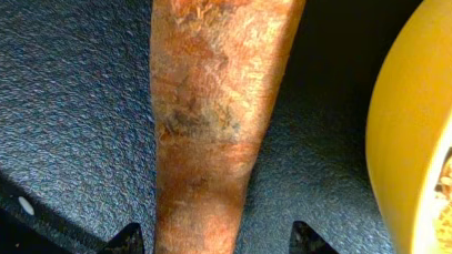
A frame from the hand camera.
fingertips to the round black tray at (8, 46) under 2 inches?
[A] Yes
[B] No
B
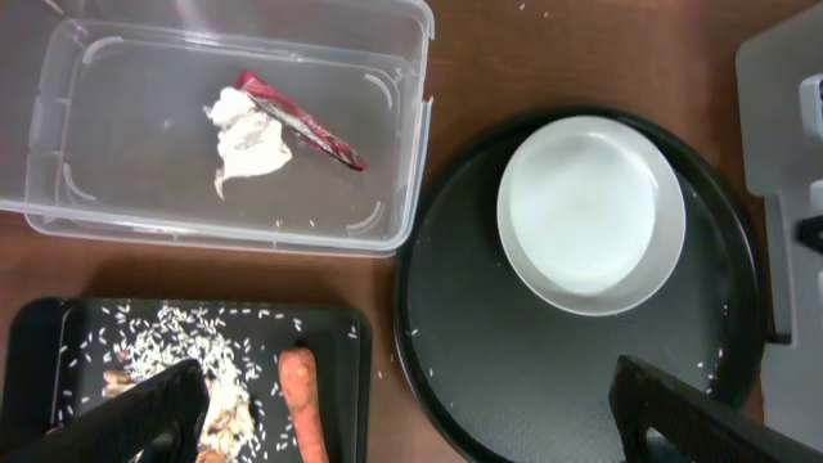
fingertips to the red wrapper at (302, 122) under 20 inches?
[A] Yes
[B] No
A
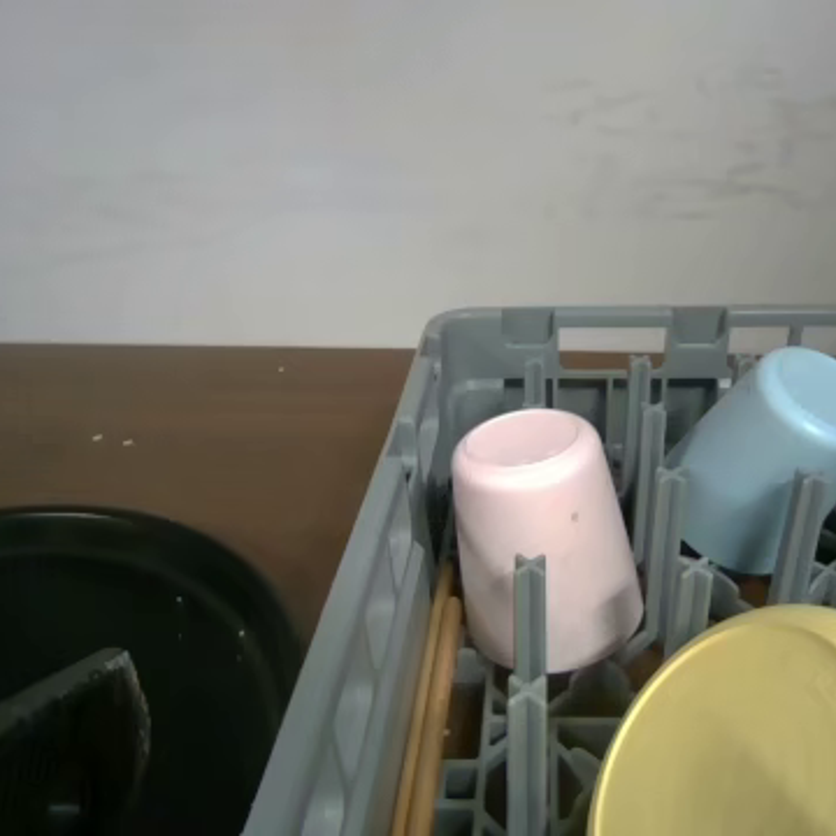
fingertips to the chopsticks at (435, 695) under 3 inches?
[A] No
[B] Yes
A
